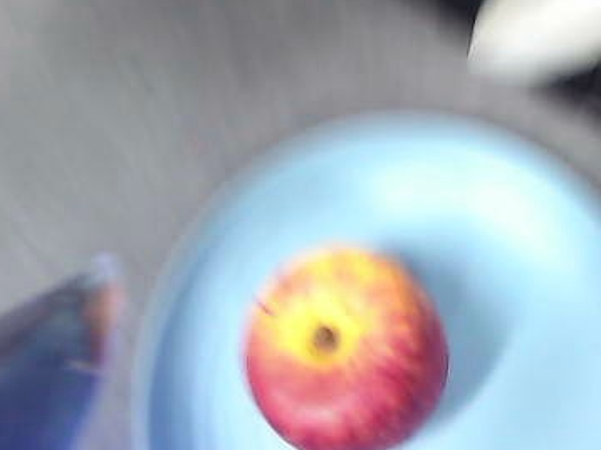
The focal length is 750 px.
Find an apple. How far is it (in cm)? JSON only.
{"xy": [346, 351], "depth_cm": 24.0}
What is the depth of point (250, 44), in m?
0.36
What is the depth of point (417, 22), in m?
0.35
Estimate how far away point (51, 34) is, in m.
0.37
